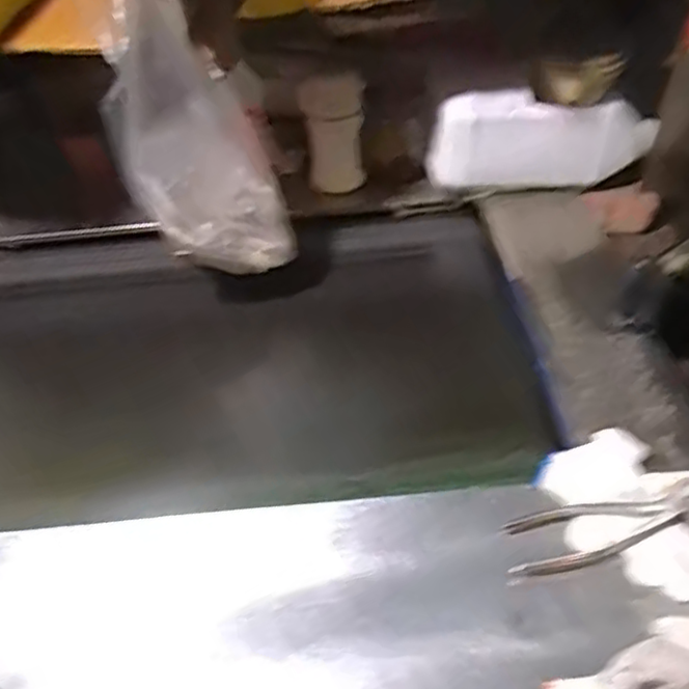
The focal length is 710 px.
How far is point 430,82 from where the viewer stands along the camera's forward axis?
93.3 centimetres

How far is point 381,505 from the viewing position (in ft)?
1.959

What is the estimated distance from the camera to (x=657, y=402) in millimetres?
691

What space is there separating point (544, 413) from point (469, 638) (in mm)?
271

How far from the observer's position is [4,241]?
973mm

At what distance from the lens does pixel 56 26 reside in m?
0.839

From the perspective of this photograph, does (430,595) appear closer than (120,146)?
Yes

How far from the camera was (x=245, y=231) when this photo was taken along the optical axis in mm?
813

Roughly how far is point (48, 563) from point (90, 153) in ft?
2.242

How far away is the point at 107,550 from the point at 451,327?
47.8cm

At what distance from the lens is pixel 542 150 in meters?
0.952

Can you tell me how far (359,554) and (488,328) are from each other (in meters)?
0.375

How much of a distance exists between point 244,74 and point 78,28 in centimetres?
23.6

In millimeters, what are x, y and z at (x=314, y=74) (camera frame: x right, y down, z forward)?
(-37, -345, 967)

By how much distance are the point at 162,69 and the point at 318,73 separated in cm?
27.9

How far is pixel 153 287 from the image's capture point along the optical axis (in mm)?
905

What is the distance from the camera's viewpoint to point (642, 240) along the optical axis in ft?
3.288

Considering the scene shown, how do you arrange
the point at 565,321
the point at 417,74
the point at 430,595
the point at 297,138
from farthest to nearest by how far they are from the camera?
the point at 297,138 → the point at 417,74 → the point at 565,321 → the point at 430,595

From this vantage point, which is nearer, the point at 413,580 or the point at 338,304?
the point at 413,580

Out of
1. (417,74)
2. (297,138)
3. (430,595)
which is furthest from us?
(297,138)

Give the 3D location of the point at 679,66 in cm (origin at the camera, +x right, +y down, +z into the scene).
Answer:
(39.9, -32.6, 88.1)

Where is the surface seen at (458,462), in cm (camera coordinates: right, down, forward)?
(10.9, 11.4, 66.6)

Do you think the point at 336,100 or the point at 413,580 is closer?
the point at 413,580
